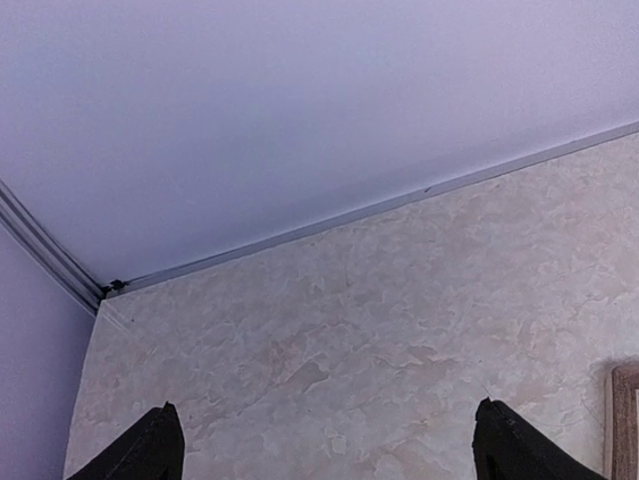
farthest of point (522, 376) and point (414, 289):
point (414, 289)
farthest of point (196, 19) and point (326, 102):
point (326, 102)
farthest of point (86, 257) and point (344, 242):
point (86, 257)
point (421, 157) depth (from camera):
502 millimetres
line length point (414, 289) to point (86, 257):
495 millimetres
spatial distance point (344, 242) to point (326, 102):
167 millimetres
d(point (421, 157), point (196, 19)):
320 millimetres
